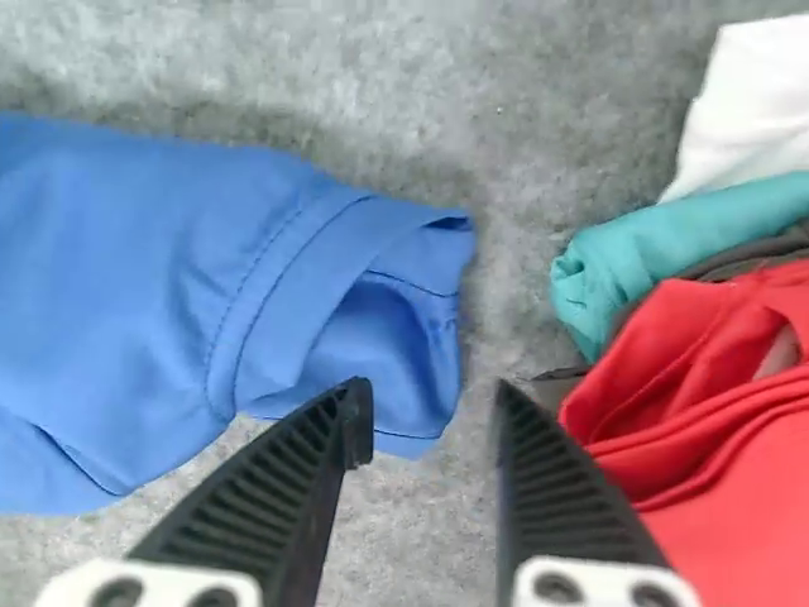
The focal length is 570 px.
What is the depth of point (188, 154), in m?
0.17
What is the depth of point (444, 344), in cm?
19.5
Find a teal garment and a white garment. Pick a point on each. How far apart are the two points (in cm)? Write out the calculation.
Teal garment: at (613, 262), depth ≈ 16.7 cm
White garment: at (746, 132), depth ≈ 16.5 cm
Difference across the image ≈ 5.3 cm
Depth difference = 16.7 − 16.5 = 0.2 cm
Total distance = √(difference across the image² + depth difference²) = √(5.3² + 0.2²) = 5.3 cm
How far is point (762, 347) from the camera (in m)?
0.13
